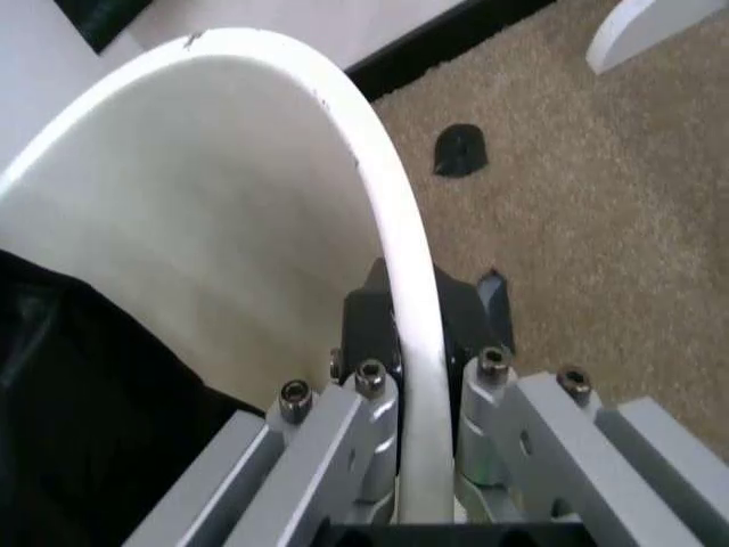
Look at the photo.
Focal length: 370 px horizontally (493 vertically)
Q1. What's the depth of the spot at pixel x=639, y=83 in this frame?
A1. Approximately 14.9 inches.

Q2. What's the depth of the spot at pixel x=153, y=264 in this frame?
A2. Approximately 8.4 inches.

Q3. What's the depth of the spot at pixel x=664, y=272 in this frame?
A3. Approximately 12.3 inches.

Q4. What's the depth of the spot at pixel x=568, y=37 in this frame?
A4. Approximately 16.7 inches.

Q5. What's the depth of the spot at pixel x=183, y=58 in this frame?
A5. Approximately 6.1 inches.

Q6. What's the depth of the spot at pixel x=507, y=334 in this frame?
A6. Approximately 13.1 inches.

